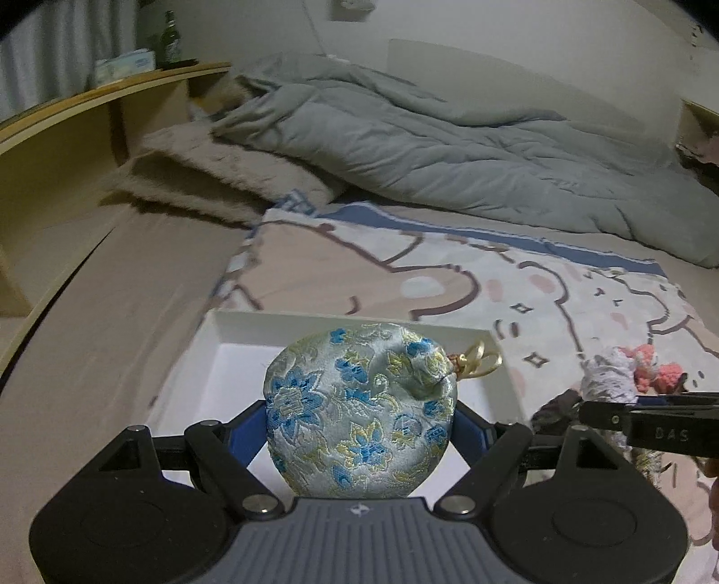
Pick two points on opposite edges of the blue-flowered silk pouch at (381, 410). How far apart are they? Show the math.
True size ≈ 7.4 cm
Edges: (266, 410), (454, 410)
Size in the image = 454 − 266 = 188 px
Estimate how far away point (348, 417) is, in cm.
12.0
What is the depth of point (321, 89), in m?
0.691
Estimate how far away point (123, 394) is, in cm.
31.4
